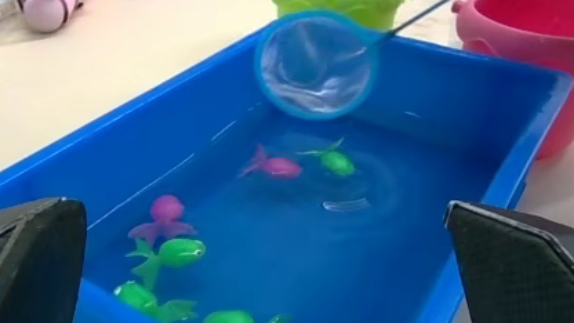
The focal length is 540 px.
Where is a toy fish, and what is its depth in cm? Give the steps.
Location: (164, 253)
Edge pixels: (132, 272), (183, 238)
Apparent size = sqrt((183 - 132)**2 + (272 - 238)**2) = 61 px
Actual size ~ 3.1 cm
Depth = focal length * actual size / apparent size = 540 * 3.1 / 61 = 27.4 cm
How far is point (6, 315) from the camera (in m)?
0.062
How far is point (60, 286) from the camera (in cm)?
8.2
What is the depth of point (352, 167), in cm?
34.0
